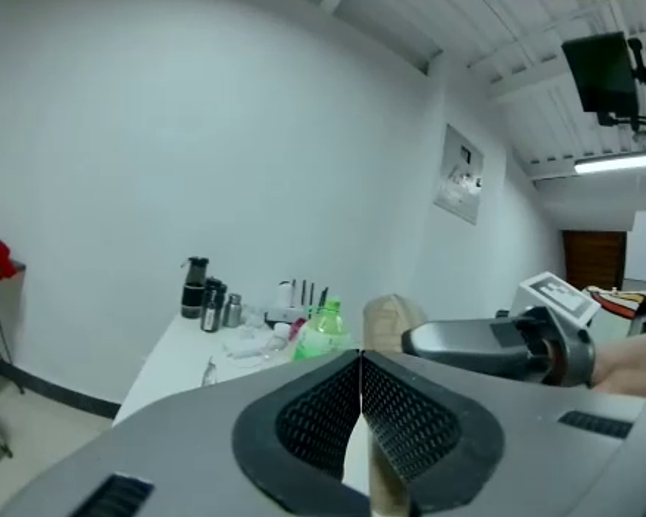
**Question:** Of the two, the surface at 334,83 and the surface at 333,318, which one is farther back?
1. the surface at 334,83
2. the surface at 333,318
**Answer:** 1

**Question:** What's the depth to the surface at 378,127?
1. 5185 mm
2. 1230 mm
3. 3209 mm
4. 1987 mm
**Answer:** 2

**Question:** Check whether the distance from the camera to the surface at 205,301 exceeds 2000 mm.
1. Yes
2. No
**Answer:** 2

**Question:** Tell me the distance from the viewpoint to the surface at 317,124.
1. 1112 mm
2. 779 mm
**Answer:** 1

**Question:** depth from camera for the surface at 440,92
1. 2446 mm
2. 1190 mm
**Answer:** 2

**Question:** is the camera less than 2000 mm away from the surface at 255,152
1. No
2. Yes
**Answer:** 2

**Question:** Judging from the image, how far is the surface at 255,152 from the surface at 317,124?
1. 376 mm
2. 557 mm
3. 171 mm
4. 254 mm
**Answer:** 1

